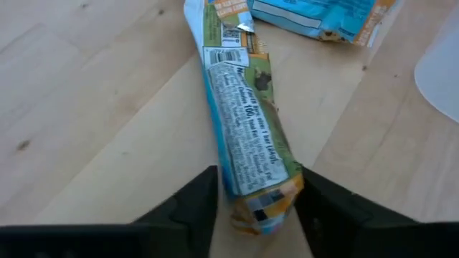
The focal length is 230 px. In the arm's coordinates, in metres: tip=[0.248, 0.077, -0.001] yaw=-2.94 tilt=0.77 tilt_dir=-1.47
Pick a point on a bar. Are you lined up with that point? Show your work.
Bar: pixel (243, 114)
Spot straight below the gripper: (252, 171)
Error right in the picture ≈ -0.007 m
Error up in the picture ≈ 0.020 m
Picture right, in the arm's axes = (cos(yaw), sin(yaw)) = (cos(-2.94), sin(-2.94)) = (-0.980, -0.200)
Picture up, in the arm's axes = (-sin(yaw), cos(yaw)) = (0.200, -0.980)
Move = error right * picture right + error up * picture up = -0.007 * (-0.980, -0.200) + 0.020 * (0.200, -0.980) = (0.011, -0.018) m
New position = tip + move = (0.248, 0.077) + (0.011, -0.018) = (0.259, 0.059) m
Distance to move = sqrt(0.011^2 + (-0.018)^2) = 0.021 m
Lined up (within 0.02 m)? 0.021 >= 0.02, so no
